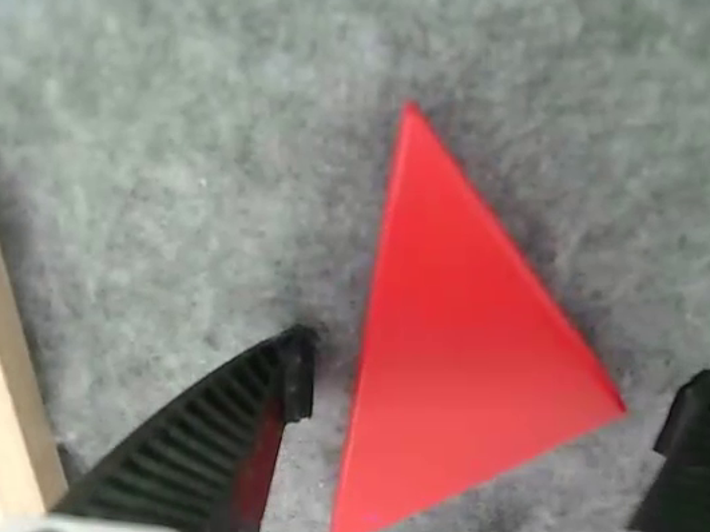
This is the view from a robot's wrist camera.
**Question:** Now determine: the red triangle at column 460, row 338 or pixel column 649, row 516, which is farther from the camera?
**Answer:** The red triangle at column 460, row 338

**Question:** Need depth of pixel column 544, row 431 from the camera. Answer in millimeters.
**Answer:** 114 millimeters

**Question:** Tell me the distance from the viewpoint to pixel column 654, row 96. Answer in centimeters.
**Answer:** 9.5 centimeters

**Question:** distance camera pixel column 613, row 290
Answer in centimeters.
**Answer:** 11.2 centimeters

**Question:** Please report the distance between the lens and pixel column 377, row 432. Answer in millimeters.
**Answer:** 117 millimeters

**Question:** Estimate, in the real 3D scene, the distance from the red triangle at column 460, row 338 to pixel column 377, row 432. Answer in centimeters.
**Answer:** 2.6 centimeters

